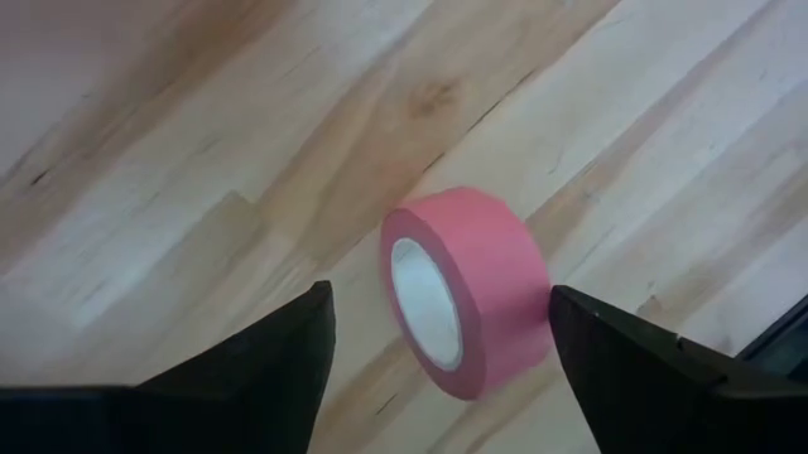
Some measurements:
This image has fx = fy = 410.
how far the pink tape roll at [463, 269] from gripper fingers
0.5 inches.
